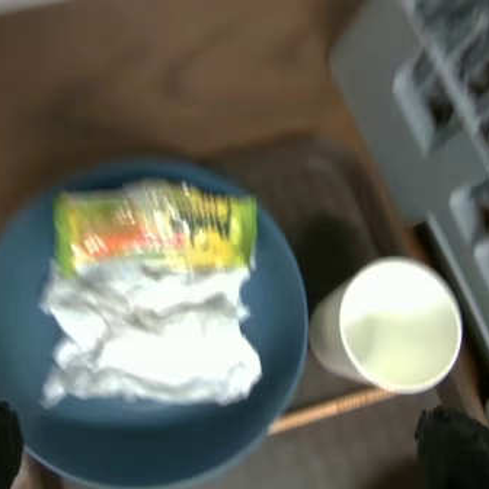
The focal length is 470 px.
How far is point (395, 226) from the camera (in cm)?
38.8
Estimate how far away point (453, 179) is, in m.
0.33
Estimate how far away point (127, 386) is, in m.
0.31
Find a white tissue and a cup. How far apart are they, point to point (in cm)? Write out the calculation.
White tissue: at (154, 347), depth ≈ 31.2 cm
Cup: at (384, 325), depth ≈ 31.0 cm
Difference across the image ≈ 15.2 cm
Depth difference = 31.2 - 31.0 = 0.2 cm
Total distance = sqrt(difference across the image^2 + depth difference^2) = sqrt(15.2^2 + 0.2^2) = 15.2 cm
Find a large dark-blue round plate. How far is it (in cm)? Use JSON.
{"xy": [130, 446], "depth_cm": 30.2}
